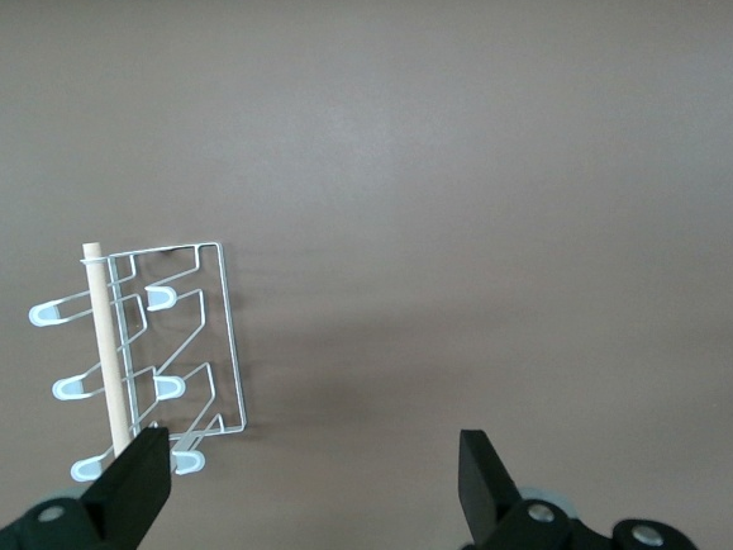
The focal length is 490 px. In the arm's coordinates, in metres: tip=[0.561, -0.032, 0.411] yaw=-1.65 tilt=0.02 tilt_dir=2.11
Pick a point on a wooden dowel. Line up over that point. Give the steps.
Wooden dowel: pixel (93, 251)
Going straight down, the gripper lands at: (344, 270)
Gap right in the picture ≈ -0.202 m
Gap up in the picture ≈ 0.043 m
Picture right, in the arm's axes = (cos(yaw), sin(yaw)) = (cos(-1.65), sin(-1.65)) = (-0.079, -0.997)
Picture up, in the arm's axes = (-sin(yaw), cos(yaw)) = (0.997, -0.079)
Move = gap right × picture right + gap up × picture up = -0.202 × (-0.079, -0.997) + 0.043 × (0.997, -0.079) = (0.059, 0.198) m
Target = tip + move = (0.561, -0.032) + (0.059, 0.198) = (0.620, 0.166) m
Length of the move = √(0.059² + 0.198²) = 0.207 m
Already lined up (within 0.02 m)? 0.207 ≥ 0.02, so no
